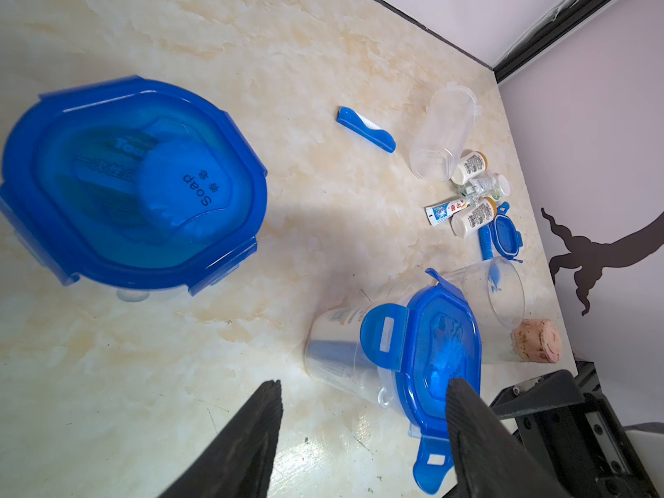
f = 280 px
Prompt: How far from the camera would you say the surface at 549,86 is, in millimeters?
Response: 635

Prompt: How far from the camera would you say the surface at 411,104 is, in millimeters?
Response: 464

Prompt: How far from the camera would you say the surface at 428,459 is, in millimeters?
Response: 156

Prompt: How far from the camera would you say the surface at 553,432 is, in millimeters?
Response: 211

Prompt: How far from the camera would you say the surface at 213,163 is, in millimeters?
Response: 132

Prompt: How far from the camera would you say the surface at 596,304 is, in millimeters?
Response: 590

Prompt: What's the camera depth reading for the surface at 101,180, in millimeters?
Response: 113

